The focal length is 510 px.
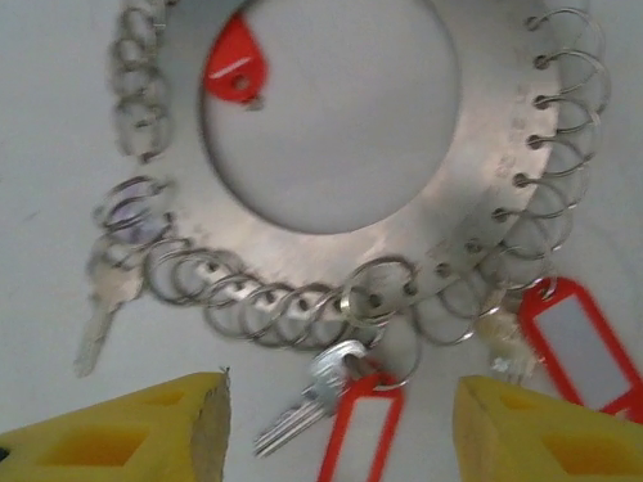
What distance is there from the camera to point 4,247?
0.652 ft

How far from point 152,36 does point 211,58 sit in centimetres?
2.7

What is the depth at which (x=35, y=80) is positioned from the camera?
0.194m

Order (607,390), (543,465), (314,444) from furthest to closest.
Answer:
(314,444)
(607,390)
(543,465)

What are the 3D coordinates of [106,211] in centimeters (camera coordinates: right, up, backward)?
(-7.8, 1.1, -18.5)

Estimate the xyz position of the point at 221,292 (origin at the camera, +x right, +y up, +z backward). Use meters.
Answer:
(-0.034, -0.017, -0.173)

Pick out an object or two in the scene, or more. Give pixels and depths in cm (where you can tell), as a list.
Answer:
- red key tag (356, 441): 15.9 cm
- metal key (305, 402): 16.5 cm
- keyring (491, 102)

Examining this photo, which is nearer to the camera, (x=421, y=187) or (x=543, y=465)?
(x=543, y=465)

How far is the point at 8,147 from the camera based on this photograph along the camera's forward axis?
19.8 centimetres

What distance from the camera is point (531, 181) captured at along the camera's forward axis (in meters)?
0.143

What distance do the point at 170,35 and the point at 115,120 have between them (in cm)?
3.7

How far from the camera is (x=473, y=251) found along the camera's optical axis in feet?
0.486

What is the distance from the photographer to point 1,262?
0.653 feet

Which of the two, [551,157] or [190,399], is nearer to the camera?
[190,399]

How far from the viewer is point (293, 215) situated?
0.166 m

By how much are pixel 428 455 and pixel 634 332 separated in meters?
0.069

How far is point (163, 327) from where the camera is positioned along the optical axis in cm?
18.0

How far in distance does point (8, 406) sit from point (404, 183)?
0.567ft
